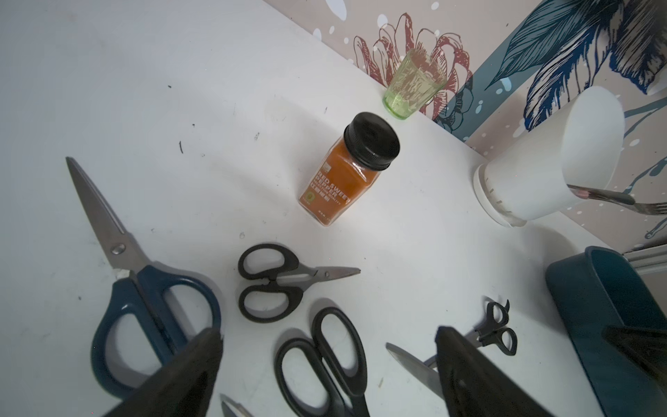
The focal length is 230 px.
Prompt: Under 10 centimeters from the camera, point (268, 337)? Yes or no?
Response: no

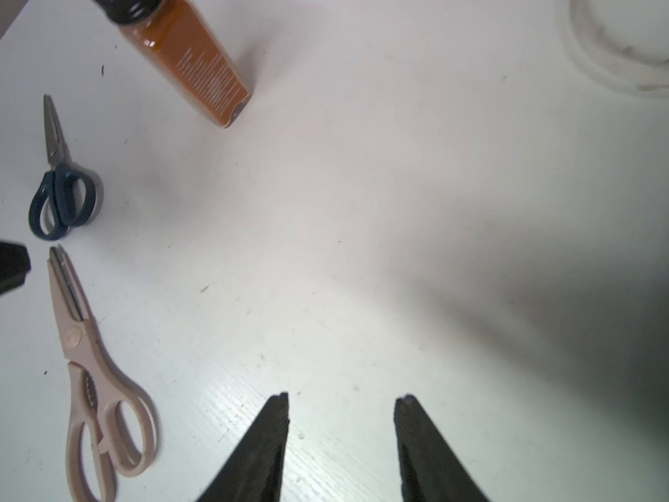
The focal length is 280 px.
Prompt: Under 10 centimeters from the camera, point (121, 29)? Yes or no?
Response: no

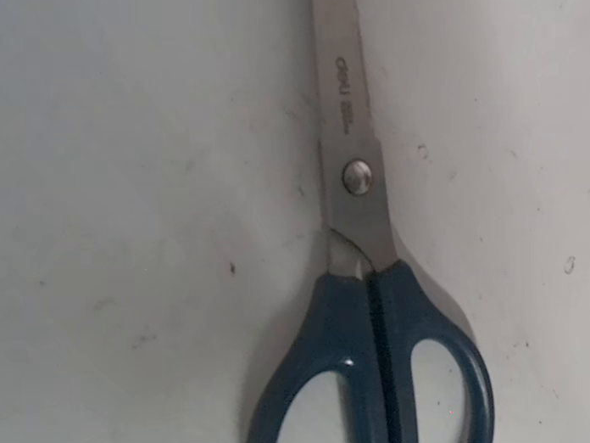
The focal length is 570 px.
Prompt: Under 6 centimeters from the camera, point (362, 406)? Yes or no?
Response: no

